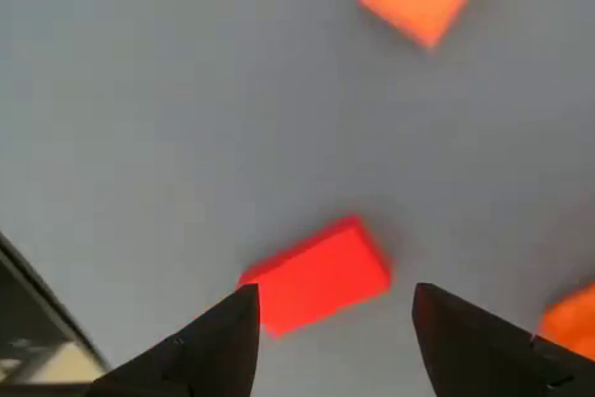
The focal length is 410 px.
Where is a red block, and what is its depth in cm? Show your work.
Pixel: (327, 273)
Endpoints: (297, 246), (333, 313)
Span in the image = sqrt((333 - 297)^2 + (313 - 246)^2) = 76 px
True span: about 3.3 cm
Distance = focal length * true span / span in the image = 410 * 3.3 / 76 = 17.8 cm
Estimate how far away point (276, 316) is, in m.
0.181
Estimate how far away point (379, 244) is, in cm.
16.8
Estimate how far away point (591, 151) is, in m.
0.135
